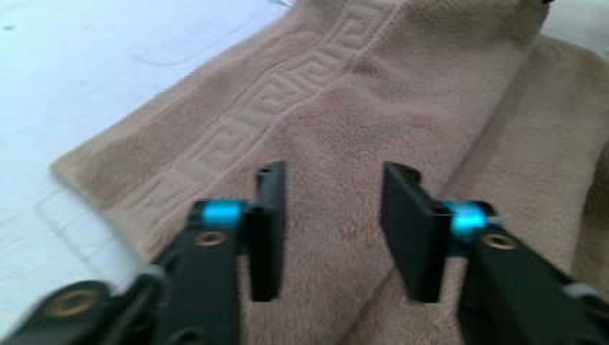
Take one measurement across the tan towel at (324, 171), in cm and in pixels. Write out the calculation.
Physical size ≈ 33.5 cm
Endpoints: (58, 171), (593, 171)
Apparent size = 593 - 58 = 535 px
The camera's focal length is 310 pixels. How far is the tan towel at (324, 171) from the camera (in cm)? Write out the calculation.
Depth = focal length × physical size / apparent size = 310 × 33.5 / 535 = 19.4 cm
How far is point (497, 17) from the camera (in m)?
0.24
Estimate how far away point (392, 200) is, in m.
0.10
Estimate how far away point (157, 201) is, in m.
0.18
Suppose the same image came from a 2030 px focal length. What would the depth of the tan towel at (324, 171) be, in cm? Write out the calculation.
Depth = focal length × physical size / apparent size = 2030 × 33.5 / 535 = 127.1 cm
